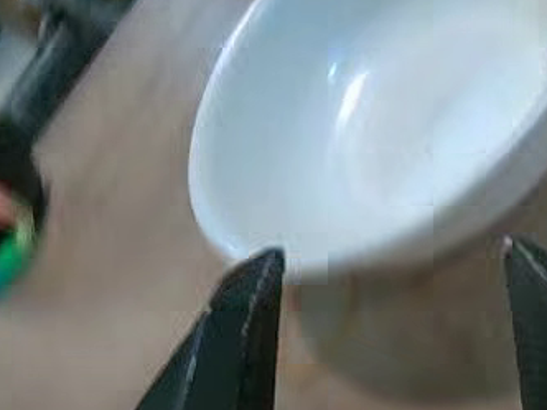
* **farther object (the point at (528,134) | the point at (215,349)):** point at (528,134)
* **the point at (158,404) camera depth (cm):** 8
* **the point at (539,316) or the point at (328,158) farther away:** point at (328,158)
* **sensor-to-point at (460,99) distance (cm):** 21
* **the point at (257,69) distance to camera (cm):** 26
